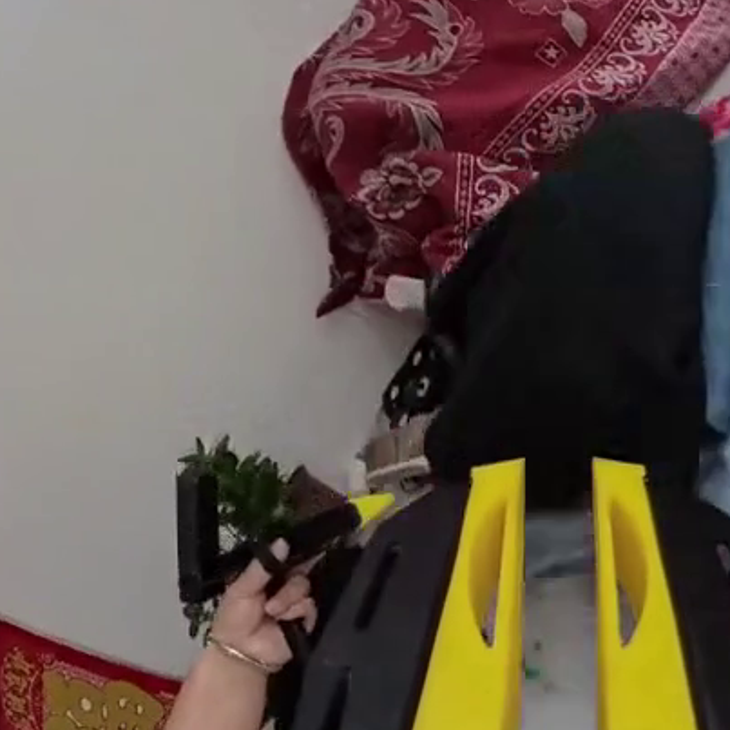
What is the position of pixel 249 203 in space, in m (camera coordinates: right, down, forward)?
(-0.320, -0.427, 1.363)

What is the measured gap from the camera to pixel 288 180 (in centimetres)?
137.7

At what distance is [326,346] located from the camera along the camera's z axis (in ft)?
4.802

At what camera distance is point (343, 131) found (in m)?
1.014

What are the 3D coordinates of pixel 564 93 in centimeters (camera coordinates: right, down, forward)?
(32.0, -51.0, 82.6)

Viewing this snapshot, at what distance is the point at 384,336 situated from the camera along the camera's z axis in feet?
4.901

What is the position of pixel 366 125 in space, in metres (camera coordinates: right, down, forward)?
(-0.019, -0.472, 0.985)

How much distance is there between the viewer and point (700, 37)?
75.3 centimetres

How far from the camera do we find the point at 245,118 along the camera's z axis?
1.318m

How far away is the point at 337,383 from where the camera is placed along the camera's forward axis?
1.481 m

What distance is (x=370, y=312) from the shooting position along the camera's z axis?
1.477 meters

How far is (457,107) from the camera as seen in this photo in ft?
2.949
